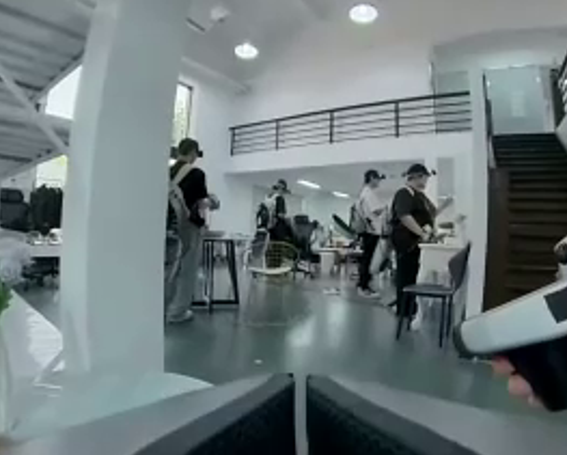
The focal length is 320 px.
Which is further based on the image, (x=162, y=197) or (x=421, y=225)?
(x=421, y=225)

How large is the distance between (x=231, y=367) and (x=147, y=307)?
1.25 metres

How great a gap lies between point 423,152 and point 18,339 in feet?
18.74

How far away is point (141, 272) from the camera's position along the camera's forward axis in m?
0.91

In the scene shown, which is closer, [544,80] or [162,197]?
[162,197]

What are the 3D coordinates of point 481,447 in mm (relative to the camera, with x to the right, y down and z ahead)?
(42, 49, 56)

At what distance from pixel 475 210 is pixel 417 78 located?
172.44 inches

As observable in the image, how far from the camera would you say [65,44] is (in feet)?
3.72

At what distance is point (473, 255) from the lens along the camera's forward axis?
6.468ft

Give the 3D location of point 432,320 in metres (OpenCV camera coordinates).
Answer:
(1.275, 0.813, 2.600)

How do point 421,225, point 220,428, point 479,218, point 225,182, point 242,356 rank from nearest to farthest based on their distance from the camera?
point 220,428 → point 479,218 → point 242,356 → point 421,225 → point 225,182

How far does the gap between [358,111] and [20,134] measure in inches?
223.99

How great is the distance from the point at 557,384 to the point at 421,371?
6.781 ft

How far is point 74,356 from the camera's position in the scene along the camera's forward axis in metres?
0.84

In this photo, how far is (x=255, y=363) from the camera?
2.07 m

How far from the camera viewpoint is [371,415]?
7.7 centimetres

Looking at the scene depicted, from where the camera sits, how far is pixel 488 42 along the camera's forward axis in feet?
15.07

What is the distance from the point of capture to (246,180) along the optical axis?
6897 mm

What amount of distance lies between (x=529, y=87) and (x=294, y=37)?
15.734ft

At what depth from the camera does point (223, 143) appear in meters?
7.05

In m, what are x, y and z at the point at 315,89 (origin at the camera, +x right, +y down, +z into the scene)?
(0.638, -2.805, 6.250)

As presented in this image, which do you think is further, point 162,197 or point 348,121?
point 348,121

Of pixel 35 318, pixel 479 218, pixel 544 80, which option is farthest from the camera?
pixel 544 80
